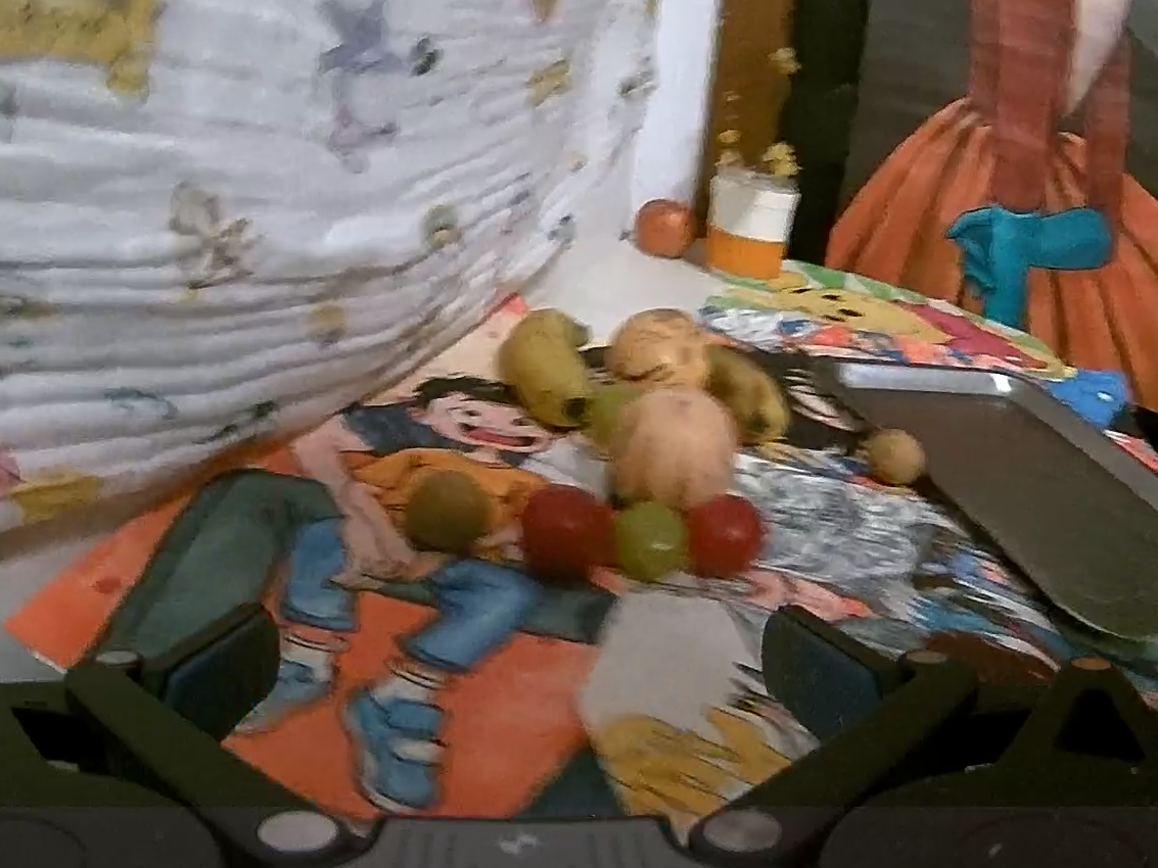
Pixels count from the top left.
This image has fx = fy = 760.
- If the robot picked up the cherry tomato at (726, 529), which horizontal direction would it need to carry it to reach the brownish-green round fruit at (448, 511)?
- left
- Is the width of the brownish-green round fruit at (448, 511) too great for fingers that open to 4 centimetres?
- no
